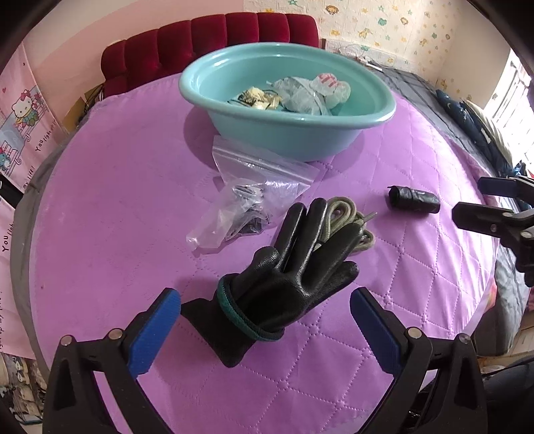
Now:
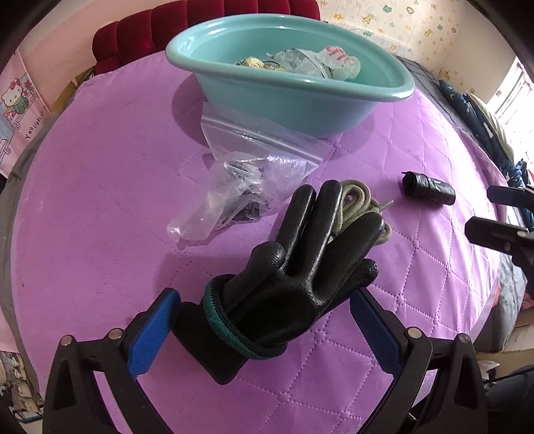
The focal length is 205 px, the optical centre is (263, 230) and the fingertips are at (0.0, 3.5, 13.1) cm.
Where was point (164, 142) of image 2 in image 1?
[179, 166]
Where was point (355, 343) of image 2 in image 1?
[346, 337]
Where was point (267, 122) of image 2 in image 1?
[266, 151]
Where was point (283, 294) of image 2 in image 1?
[278, 287]
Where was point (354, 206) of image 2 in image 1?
[341, 219]
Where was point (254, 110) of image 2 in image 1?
[256, 141]
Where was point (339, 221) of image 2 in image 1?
[327, 231]
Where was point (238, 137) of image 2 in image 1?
[242, 164]
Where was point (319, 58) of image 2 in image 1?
[312, 86]
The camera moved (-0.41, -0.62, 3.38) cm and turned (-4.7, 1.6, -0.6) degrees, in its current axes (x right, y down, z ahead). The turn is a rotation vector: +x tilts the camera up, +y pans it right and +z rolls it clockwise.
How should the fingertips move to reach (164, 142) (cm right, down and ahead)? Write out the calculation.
In image 1: (179, 166)
Lens distortion: too large to triangulate
Depth by eye ≈ 18.8 cm
Right of the camera ≈ -10.6 cm
Down from the camera ≈ -9.5 cm
From the fingertips = (right, down, depth) - fingertips = (-10.6, -9.5, 18.8) - (0.0, 3.5, 13.1) = (-10.6, -13.0, 5.7) cm
Would the fingertips close on that exact spot? no
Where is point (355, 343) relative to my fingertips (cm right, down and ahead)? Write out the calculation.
In image 1: (346, 337)
Lens distortion: too large to triangulate
Depth by eye ≈ 13.7 cm
Right of the camera ≈ 7.5 cm
Down from the camera ≈ 9.2 cm
From the fingertips = (right, down, depth) - fingertips = (7.5, 9.2, 13.7) - (0.0, 3.5, 13.1) = (7.5, 5.7, 0.6) cm
Would the fingertips close on that exact spot? no
